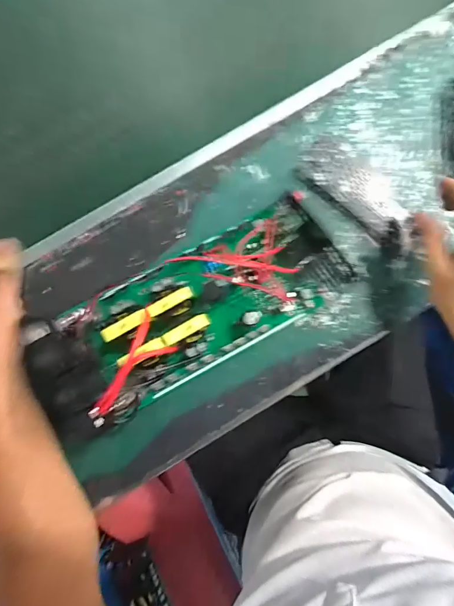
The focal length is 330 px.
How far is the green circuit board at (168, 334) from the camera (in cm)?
34.1
